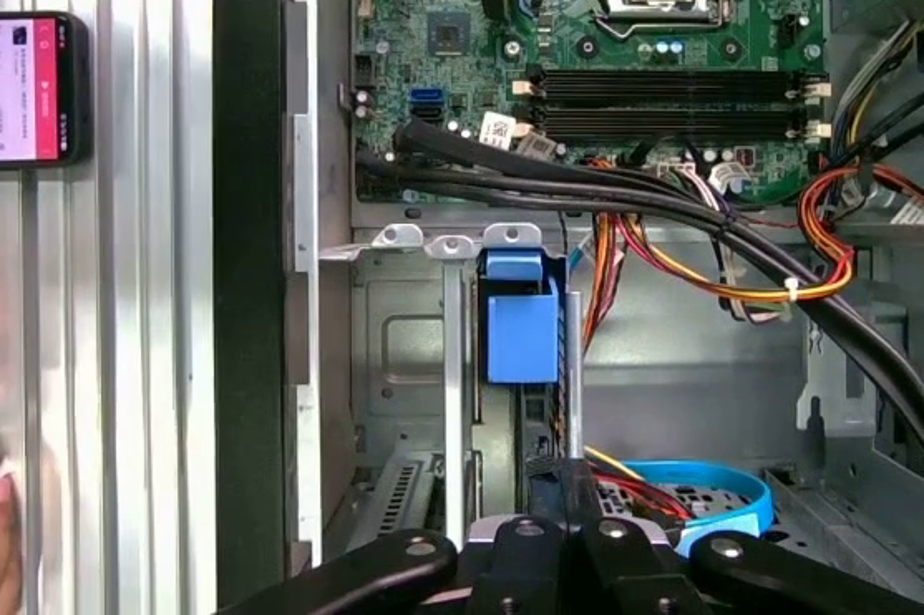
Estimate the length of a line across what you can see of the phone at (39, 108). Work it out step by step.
True span ≈ 7.9 cm
Opposite edges: (39, 12), (39, 166)
Apparent span = 166 − 12 = 154 px
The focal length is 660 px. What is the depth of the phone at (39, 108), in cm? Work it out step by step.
Distance from the camera = focal length × true span / apparent span = 660 × 7.9 / 154 = 33.9 cm
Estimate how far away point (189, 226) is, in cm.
34.8
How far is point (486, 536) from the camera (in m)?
0.115
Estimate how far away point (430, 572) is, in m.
0.100
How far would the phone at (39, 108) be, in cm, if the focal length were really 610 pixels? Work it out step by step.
Distance from the camera = focal length × true span / apparent span = 610 × 7.9 / 154 = 31.3 cm
